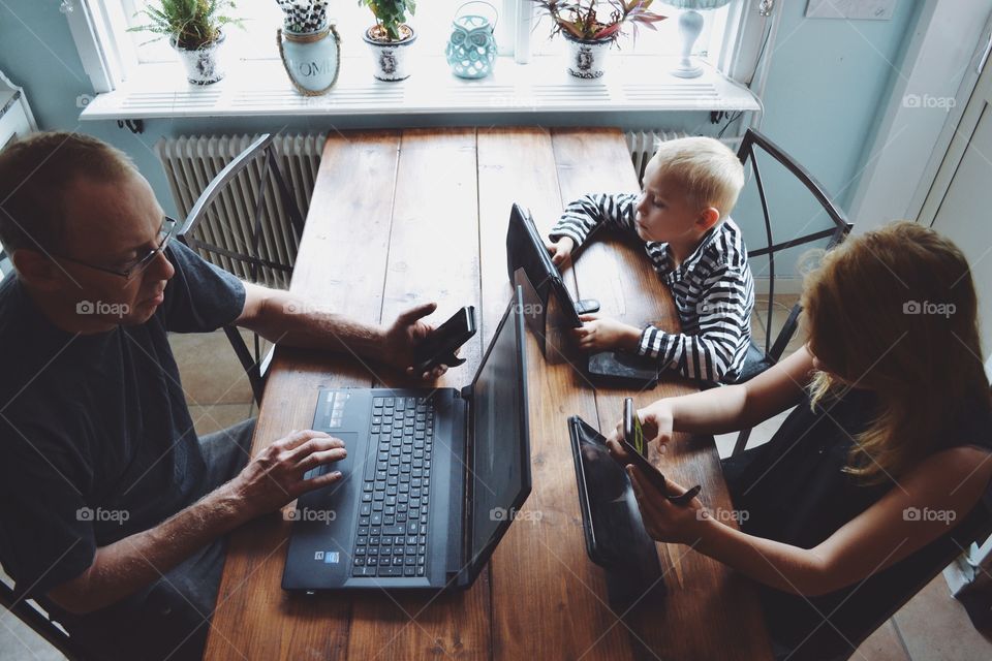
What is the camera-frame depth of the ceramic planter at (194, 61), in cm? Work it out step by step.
Edge pixels: (170, 42), (223, 42)
Physical size across the view ≈ 16.9 cm
Size in the image = 223 − 170 = 53 px
Focal length ≈ 720 px
Distance = focal length × physical size ÷ size in the image = 720 × 16.9 ÷ 53 = 229.6 cm
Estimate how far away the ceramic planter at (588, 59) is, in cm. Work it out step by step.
Edge pixels: (565, 40), (614, 40)
Physical size across the view ≈ 15.7 cm
Size in the image = 614 − 565 = 49 px
Distance = focal length × physical size ÷ size in the image = 720 × 15.7 ÷ 49 = 230.7 cm
